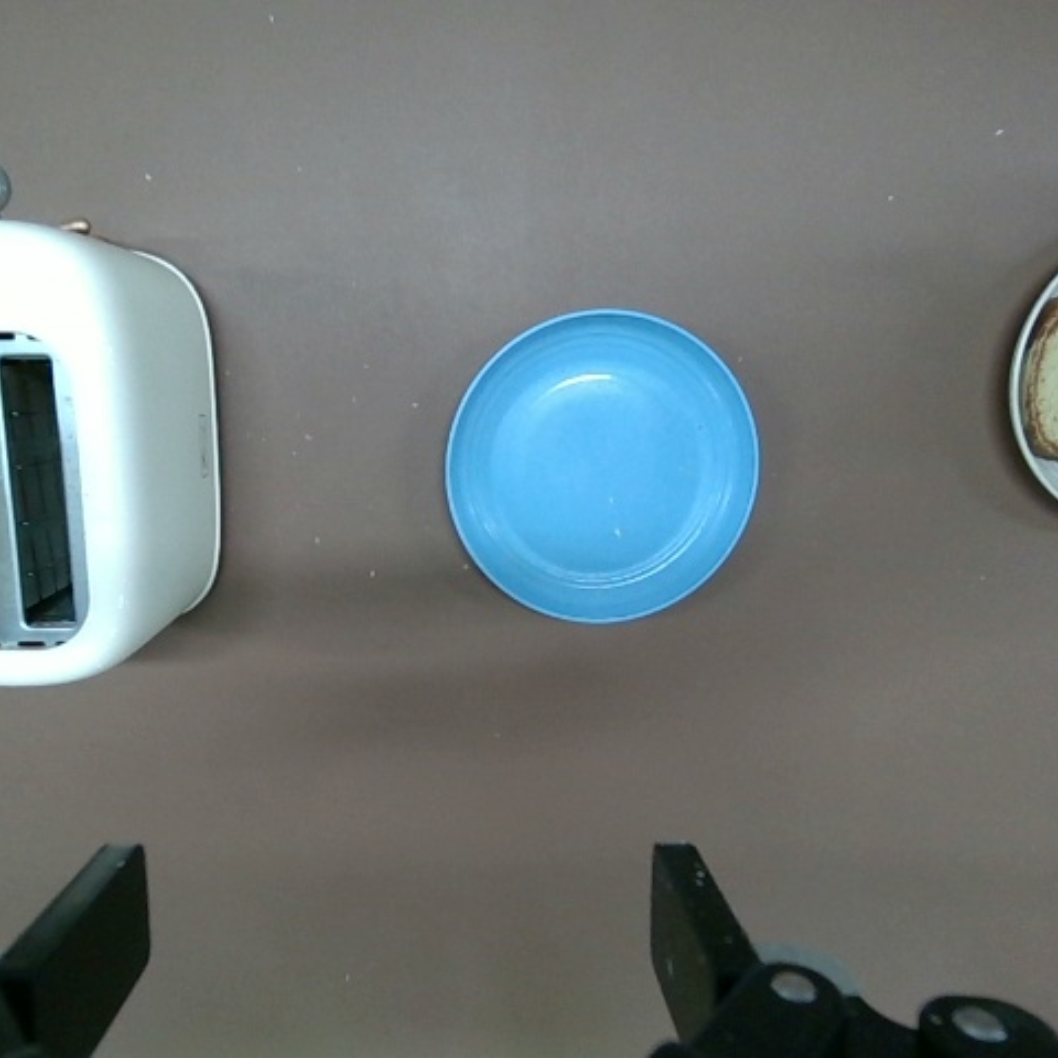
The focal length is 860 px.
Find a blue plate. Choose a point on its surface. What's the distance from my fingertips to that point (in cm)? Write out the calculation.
Where the fingertips would meet: pixel (403, 861), depth ≈ 16.4 cm
Blue plate: pixel (605, 439), depth ≈ 55.0 cm
Forward = object depth - fingertip depth = 55.0 - 16.4 = 38.6 cm
Right of the fingertips ≈ 10.6 cm
Down from the fingertips ≈ -12.6 cm
Total distance = √(forward² + right² + down²) = √(38.6² + 10.6² + (-12.6)²) = 42.0 cm
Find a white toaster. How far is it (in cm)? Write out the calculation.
Pixel: (69, 336)
Opposite edges: (20, 222), (47, 682)
Span in pixels = √((47 - 20)² + (682 - 222)²) = 461 px
Actual span ≈ 21.5 cm
Distance = focal length × actual span / span in pixels = 860 × 21.5 / 461 = 40.1 cm
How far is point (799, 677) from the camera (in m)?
0.588
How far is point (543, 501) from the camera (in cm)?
55.6
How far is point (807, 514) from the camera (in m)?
0.568
